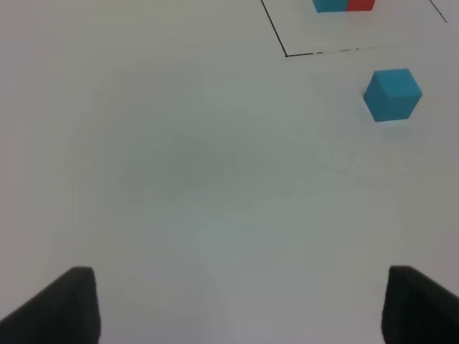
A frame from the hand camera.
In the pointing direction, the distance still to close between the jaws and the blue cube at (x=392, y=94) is 0.337 meters.
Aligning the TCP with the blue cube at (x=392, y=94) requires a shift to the right.
